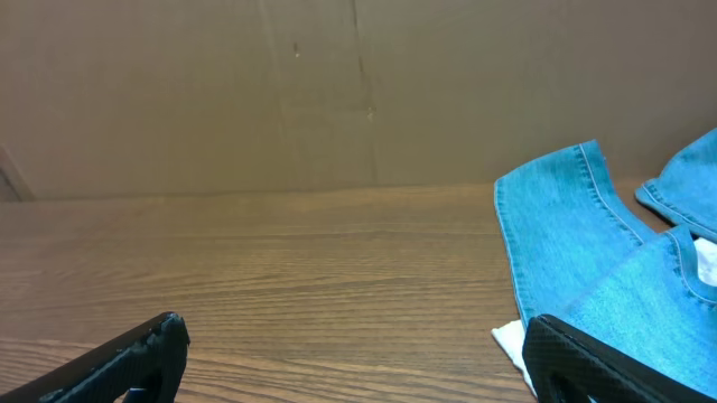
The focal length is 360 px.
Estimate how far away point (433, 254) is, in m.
0.440
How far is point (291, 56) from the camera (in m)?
0.574
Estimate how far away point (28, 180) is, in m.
0.814
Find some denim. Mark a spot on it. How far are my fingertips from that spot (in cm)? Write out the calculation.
Where the fingertips would meet: pixel (354, 333), depth ≈ 9.5 cm
Denim: pixel (606, 273), depth ≈ 34.1 cm
Forward = object depth - fingertip depth = 34.1 - 9.5 = 24.6 cm
Right of the fingertips ≈ 23.8 cm
Down from the fingertips ≈ 3.5 cm
Total distance = √(forward² + right² + down²) = √(24.6² + 23.8² + 3.5²) = 34.4 cm
